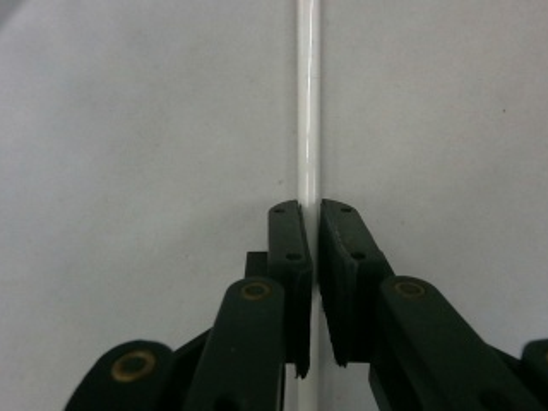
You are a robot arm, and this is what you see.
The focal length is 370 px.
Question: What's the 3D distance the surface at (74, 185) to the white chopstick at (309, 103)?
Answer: 7.4 centimetres

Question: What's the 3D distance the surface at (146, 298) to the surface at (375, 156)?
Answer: 8.0 centimetres

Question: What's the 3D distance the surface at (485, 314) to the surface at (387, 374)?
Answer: 6.3 centimetres

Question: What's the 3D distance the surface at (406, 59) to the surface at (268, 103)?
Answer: 4.4 centimetres

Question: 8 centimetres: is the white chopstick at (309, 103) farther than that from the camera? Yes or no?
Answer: yes

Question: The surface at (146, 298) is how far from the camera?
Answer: 11.0 centimetres

